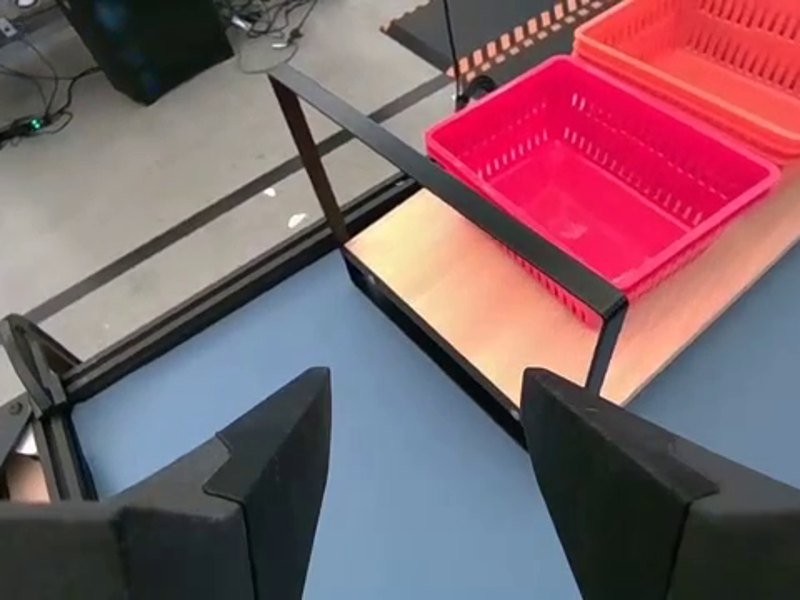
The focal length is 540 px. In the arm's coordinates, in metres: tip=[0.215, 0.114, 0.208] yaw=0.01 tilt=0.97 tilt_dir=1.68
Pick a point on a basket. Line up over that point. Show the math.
Basket: pixel (615, 175)
Going straight down, the gripper lands at: (458, 574)
Offset right in the image ~ 0.120 m
Offset up in the image ~ 0.218 m
Image right, in the arm's axes = (cos(yaw), sin(yaw)) = (cos(0.01), sin(0.01)) = (1.000, 0.010)
Image up, in the arm's axes = (-sin(yaw), cos(yaw)) = (-0.010, 1.000)
Move = offset right * image right + offset up * image up = 0.120 * (1.000, 0.010) + 0.218 * (-0.010, 1.000) = (0.118, 0.219) m
New position = tip + move = (0.215, 0.114) + (0.118, 0.219) = (0.333, 0.333) m
Length of the move = sqrt(0.118**2 + 0.219**2) = 0.249 m
Lined up before the move (within 0.02 m)? 0.249 >= 0.02, so no
